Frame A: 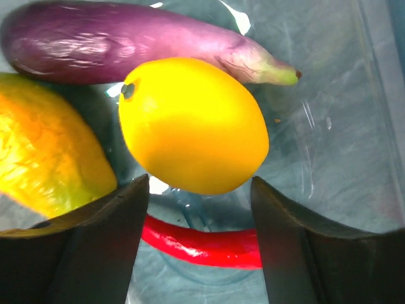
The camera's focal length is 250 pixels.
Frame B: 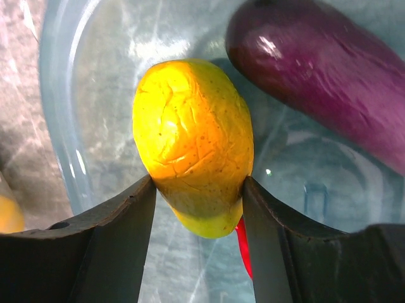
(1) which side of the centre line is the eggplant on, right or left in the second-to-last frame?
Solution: left
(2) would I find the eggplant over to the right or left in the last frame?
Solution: right
